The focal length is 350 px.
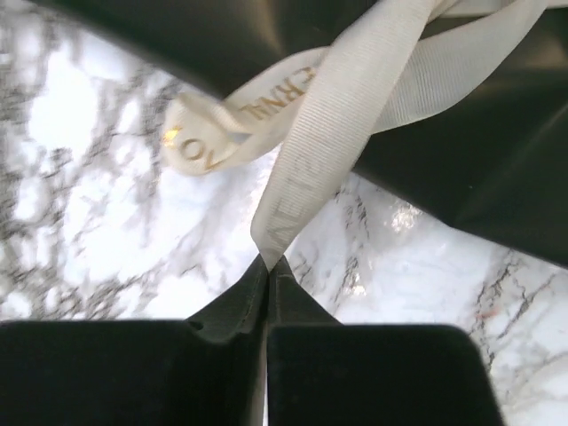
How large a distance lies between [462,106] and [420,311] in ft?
0.413

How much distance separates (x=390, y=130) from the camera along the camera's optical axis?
0.418ft

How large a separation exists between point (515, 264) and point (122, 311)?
246 millimetres

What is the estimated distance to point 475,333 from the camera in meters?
0.200

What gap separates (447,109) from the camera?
0.392 ft

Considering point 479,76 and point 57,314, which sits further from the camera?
point 57,314

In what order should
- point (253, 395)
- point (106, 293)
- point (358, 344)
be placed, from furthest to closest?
1. point (106, 293)
2. point (253, 395)
3. point (358, 344)

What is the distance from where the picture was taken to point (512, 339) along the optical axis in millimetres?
198

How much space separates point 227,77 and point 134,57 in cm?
7.3

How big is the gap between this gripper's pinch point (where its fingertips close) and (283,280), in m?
0.040

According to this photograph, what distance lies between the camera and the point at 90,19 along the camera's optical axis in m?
0.144

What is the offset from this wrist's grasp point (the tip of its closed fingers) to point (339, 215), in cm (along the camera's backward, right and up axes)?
(-4.0, 3.5, 2.0)

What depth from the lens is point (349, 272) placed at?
0.200m

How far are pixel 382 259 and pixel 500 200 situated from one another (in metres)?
0.076

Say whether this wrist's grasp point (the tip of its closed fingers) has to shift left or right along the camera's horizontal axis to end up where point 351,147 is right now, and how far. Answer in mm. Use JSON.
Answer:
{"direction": "right", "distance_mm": 27}

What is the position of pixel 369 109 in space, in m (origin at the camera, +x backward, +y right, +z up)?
(-0.107, 0.026, 0.033)

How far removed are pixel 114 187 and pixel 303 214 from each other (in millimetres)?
140

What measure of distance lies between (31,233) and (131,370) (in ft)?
0.837

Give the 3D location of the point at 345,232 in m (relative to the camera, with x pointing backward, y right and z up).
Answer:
(-0.192, 0.033, -0.009)

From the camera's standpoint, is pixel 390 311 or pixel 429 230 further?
pixel 390 311

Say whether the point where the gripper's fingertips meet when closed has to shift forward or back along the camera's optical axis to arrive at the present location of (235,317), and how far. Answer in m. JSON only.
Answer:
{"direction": "back", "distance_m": 0.067}

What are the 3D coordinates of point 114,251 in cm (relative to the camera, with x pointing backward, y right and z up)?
(-22.4, -11.1, -2.2)

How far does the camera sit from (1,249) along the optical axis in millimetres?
241

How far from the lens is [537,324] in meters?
0.192

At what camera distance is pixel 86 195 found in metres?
0.213

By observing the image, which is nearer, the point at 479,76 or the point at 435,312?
the point at 479,76

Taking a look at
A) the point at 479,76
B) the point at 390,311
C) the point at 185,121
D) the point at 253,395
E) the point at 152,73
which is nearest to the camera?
the point at 253,395
